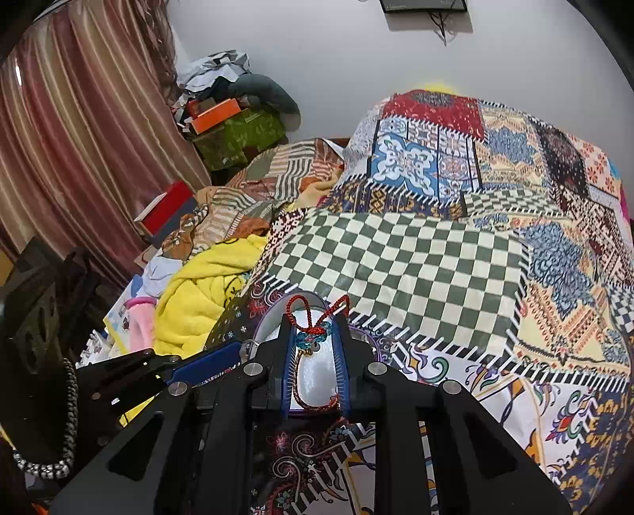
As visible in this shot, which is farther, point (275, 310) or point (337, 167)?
point (337, 167)

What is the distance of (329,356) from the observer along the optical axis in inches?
6.53

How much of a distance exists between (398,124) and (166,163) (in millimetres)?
1497

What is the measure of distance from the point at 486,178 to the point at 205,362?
47.4cm

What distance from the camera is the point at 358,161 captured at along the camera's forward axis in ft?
1.411

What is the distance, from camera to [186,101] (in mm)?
1223

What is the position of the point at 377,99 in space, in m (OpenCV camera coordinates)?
(0.372, -0.889, 1.088)

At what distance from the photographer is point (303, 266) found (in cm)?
24.2

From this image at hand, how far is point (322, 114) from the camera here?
4.339 feet

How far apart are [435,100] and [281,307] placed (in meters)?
0.572

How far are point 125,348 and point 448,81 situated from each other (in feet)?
5.547

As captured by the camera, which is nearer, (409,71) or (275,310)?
(275,310)

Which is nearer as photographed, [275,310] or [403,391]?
[403,391]

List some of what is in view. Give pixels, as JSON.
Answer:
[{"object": "beaded band", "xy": [44, 470]}, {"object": "red cord bracelet", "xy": [313, 330]}, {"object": "curtain", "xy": [79, 139]}]

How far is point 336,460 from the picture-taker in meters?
0.128

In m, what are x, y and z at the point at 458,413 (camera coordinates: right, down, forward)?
(0.044, 0.044, 0.052)

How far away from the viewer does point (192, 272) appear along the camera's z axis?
0.370 m

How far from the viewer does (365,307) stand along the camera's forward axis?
0.668ft
